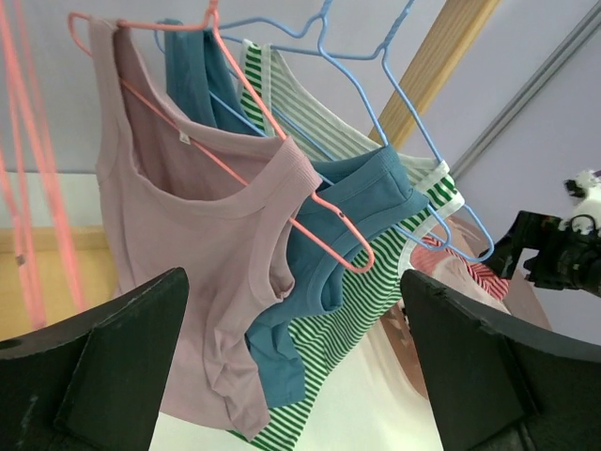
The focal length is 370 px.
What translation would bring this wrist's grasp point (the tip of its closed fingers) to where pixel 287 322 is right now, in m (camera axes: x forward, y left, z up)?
(0.400, 0.019, -0.122)

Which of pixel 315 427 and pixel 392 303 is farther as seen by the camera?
pixel 315 427

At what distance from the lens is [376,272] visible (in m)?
0.450

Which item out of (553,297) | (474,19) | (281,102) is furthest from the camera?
(553,297)

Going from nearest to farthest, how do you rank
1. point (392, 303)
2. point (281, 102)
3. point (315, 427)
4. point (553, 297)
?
point (281, 102) < point (392, 303) < point (315, 427) < point (553, 297)

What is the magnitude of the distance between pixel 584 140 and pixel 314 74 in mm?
609

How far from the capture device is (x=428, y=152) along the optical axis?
3.258ft

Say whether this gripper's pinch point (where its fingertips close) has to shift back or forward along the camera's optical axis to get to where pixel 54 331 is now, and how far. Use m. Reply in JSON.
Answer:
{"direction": "back", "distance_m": 0.066}

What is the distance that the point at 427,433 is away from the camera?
2.070 feet

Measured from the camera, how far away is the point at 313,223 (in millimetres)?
403

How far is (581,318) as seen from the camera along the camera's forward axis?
2.624ft

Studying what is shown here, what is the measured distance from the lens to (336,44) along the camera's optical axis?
64.4 centimetres

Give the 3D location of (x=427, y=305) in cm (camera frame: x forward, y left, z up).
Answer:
(12.0, -4.1, -2.5)

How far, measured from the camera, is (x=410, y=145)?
0.949m

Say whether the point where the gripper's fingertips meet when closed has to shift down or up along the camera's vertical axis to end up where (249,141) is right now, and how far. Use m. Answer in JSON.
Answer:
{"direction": "up", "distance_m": 0.093}

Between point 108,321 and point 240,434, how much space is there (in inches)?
20.88

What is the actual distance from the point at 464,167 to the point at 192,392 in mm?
928

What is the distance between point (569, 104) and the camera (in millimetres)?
811

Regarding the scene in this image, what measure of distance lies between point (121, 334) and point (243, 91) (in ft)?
1.318

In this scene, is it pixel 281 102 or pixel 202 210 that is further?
pixel 281 102

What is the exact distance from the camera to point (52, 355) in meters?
0.067

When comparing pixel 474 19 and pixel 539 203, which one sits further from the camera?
pixel 539 203

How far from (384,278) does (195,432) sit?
1.152 ft

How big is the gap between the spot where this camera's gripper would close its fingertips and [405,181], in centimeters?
20.4

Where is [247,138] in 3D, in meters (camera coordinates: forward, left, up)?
(0.308, 0.046, 0.076)

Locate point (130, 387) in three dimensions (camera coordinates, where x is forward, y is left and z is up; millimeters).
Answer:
(98, 46, -43)

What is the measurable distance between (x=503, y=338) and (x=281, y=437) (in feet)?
1.838
